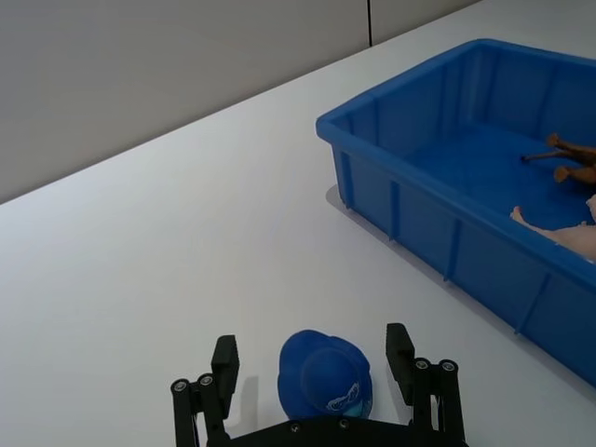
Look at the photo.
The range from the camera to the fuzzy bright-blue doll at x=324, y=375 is 5.6 inches.
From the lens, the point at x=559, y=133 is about 11.0 inches away.
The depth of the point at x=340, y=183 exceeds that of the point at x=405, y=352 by 4.6 inches.
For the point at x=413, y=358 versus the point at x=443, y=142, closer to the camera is the point at x=413, y=358.
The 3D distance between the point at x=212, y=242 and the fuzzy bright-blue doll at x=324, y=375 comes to 6.5 inches.
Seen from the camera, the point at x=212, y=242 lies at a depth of 11.1 inches.
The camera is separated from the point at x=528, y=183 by 10.5 inches.
